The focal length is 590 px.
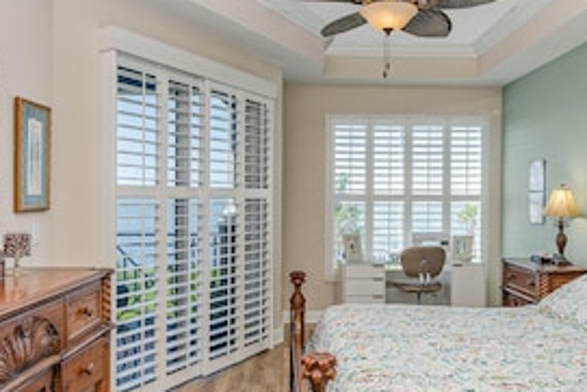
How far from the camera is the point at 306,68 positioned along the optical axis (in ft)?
17.5

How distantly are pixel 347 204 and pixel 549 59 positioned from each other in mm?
2392

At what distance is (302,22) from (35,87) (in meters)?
2.38

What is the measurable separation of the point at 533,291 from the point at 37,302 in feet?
11.0

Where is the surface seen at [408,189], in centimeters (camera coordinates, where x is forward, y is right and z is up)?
(618, 123, 7)

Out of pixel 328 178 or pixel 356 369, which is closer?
pixel 356 369

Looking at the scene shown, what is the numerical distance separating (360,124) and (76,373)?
4.34 metres

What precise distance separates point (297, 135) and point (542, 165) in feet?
7.82

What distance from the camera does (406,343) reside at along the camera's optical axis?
2701 millimetres

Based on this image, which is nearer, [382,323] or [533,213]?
[382,323]

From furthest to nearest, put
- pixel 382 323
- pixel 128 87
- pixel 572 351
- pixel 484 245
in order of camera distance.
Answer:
pixel 484 245
pixel 128 87
pixel 382 323
pixel 572 351

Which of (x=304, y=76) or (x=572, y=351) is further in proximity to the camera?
(x=304, y=76)

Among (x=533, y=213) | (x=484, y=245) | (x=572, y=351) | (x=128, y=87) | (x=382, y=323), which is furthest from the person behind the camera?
(x=484, y=245)

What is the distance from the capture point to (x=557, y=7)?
12.8 feet

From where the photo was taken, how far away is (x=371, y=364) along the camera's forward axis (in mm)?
2366

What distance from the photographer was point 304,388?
2.49 metres

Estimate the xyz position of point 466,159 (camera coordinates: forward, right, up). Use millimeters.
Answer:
(6149, 1842, 390)

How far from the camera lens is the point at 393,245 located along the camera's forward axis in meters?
6.17

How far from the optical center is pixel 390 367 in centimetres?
233

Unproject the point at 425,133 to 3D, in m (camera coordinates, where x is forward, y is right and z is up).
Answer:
(6.16, 1.41, 0.66)

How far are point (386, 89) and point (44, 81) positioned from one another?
144 inches

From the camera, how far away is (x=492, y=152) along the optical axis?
6110mm

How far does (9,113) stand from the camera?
2909 mm
